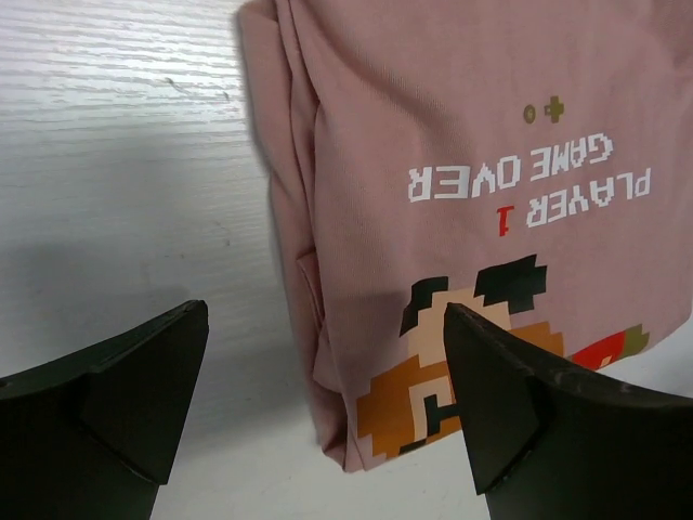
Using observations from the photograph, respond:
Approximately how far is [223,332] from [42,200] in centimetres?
8.0

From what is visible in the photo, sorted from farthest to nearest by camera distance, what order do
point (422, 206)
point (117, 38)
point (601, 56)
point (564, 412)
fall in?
point (601, 56) > point (422, 206) > point (117, 38) > point (564, 412)

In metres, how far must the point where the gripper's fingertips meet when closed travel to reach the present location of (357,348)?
0.029

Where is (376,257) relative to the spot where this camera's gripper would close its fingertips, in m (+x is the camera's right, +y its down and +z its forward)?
(0.020, -0.019, 0.014)

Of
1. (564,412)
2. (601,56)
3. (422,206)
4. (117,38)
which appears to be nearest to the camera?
(564,412)

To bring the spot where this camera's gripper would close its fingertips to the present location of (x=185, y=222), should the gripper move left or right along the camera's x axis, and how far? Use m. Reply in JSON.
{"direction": "left", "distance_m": 0.052}

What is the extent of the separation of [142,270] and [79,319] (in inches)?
1.10

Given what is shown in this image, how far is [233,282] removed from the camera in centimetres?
17.3

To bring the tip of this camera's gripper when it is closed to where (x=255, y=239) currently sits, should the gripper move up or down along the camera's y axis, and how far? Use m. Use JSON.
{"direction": "up", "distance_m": 0.027}

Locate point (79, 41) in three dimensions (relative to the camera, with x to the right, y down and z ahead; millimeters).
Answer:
(-81, -69, 131)

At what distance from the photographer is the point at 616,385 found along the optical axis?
7.7 centimetres

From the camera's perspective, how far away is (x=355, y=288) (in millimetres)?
163

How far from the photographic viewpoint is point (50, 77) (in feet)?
0.429

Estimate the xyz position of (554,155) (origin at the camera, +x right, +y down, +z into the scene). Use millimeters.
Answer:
(98, -49, 191)

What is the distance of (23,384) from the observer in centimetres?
7.7

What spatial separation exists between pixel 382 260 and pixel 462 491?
19.7cm

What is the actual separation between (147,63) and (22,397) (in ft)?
0.376

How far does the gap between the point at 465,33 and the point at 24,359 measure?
203 mm

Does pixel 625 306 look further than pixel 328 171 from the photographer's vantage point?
Yes

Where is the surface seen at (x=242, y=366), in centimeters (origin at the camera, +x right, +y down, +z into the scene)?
(-4.2, 4.5, 18.5)

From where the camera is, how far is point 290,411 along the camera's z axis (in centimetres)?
20.2

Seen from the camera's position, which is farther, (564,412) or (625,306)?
(625,306)

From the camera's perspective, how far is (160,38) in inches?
5.47

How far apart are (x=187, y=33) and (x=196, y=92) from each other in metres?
0.019

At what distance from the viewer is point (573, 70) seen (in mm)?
194

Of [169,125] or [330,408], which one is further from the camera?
[330,408]

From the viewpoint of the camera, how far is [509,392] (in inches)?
3.60
